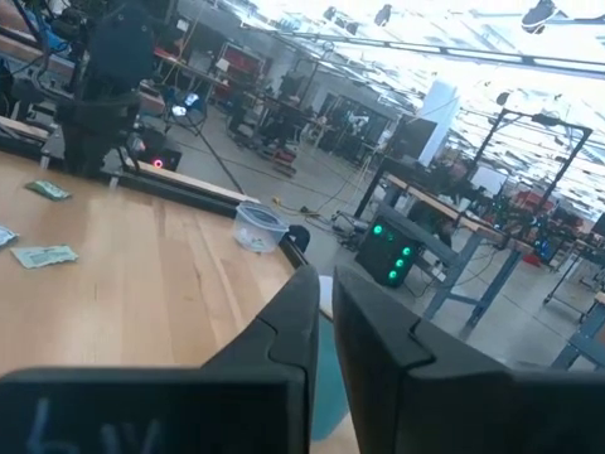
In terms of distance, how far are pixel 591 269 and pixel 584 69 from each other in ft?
6.785

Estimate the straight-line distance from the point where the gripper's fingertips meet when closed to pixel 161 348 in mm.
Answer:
315

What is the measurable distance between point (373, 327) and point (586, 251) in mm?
5394

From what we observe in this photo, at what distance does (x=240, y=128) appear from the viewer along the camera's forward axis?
5.175 m

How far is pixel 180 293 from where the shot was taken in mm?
480

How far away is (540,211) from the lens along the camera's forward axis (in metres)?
3.493

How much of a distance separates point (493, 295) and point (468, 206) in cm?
81.1

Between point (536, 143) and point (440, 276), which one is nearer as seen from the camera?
point (440, 276)

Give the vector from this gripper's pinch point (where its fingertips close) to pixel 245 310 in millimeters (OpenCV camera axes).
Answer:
(-77, 87, 401)

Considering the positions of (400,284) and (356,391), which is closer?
(356,391)

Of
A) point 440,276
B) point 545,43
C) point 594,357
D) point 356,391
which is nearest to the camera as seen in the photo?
point 356,391

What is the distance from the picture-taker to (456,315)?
135.89 inches

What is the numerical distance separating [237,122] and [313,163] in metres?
1.095

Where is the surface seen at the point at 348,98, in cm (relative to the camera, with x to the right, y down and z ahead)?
(56.6, -160.0, 516.0)

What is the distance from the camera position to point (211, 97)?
16.432 feet

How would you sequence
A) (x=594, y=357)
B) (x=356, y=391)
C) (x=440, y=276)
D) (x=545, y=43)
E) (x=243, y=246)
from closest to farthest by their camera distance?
(x=356, y=391) < (x=243, y=246) < (x=594, y=357) < (x=440, y=276) < (x=545, y=43)

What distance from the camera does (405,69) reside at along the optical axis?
16.534 feet

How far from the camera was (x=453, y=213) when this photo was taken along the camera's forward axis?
10.709 ft

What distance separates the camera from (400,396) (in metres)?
0.063

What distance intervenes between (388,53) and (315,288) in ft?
18.105

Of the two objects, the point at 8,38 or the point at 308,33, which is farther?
the point at 308,33

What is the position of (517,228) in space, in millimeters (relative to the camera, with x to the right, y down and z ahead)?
(1747, 16, 3430)

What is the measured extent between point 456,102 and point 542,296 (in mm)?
2323

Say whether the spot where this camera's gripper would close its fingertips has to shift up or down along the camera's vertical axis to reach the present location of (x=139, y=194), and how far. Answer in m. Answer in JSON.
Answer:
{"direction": "up", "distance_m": 0.074}

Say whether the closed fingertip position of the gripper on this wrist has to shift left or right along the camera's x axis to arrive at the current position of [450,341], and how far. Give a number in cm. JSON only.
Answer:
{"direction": "right", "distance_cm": 2.1}

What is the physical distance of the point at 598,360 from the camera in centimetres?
249.0

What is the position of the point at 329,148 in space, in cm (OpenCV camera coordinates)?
(33.2, -99.4, 520.3)
